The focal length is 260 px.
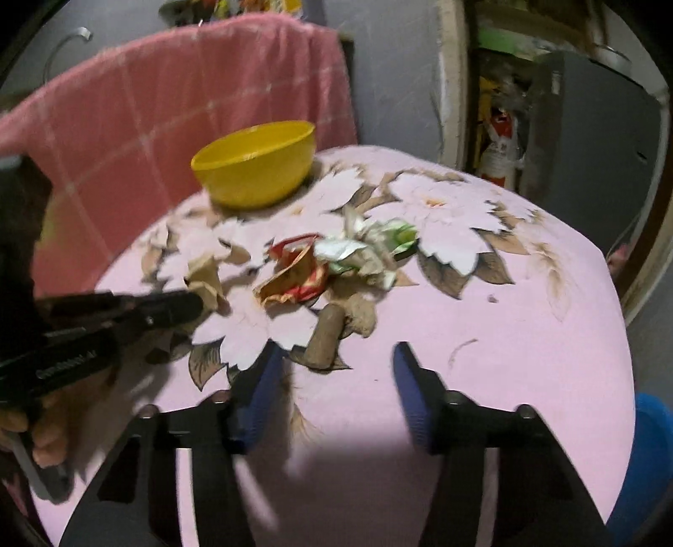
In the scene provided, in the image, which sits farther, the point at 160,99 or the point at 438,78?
the point at 438,78

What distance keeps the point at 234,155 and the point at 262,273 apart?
19.7 cm

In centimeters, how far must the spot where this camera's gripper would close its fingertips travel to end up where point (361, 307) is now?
2.9

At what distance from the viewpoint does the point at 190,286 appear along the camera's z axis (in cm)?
14.7

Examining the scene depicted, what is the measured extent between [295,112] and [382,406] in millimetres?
439

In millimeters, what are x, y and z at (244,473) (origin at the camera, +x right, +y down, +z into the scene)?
(-38, 82, 82)

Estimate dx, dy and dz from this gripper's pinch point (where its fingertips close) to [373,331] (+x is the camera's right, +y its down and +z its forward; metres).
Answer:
(0.020, -0.010, 0.006)

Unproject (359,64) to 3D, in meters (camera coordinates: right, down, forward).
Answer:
(0.061, -0.509, 0.449)

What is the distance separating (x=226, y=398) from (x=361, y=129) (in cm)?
66.4

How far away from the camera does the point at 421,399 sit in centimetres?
8.0

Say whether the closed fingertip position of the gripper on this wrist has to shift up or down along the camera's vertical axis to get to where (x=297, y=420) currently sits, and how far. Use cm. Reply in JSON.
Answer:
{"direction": "down", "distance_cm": 2.5}

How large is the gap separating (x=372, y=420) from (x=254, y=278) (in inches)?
5.01

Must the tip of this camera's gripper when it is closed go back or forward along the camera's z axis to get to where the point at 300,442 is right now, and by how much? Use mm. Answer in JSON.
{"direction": "back", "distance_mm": 35}

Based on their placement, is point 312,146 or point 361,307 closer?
point 361,307

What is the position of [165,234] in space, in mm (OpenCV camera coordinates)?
(-172, -47, 223)

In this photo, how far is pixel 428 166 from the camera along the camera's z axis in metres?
0.229

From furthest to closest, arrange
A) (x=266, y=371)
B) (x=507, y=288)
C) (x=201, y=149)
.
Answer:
(x=201, y=149)
(x=507, y=288)
(x=266, y=371)

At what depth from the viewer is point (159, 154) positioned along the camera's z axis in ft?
0.737

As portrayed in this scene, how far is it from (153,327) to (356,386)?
112 millimetres

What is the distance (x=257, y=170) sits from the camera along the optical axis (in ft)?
0.665

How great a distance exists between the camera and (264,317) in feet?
0.497

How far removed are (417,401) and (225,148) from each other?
0.326m

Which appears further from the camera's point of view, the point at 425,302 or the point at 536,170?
the point at 536,170

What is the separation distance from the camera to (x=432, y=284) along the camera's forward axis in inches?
5.75

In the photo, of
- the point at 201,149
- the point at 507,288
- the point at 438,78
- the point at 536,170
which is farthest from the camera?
the point at 536,170

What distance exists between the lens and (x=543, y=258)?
129 mm

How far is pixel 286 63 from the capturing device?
11.72 inches
